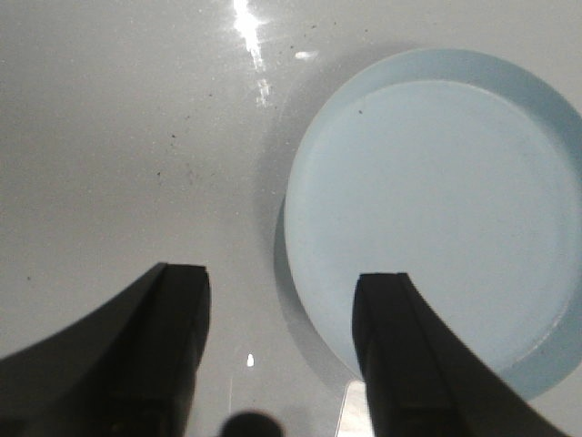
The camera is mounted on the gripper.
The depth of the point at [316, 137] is 0.242 m.
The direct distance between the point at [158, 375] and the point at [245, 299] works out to 0.152 m.
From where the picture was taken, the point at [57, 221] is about 0.221 m away.
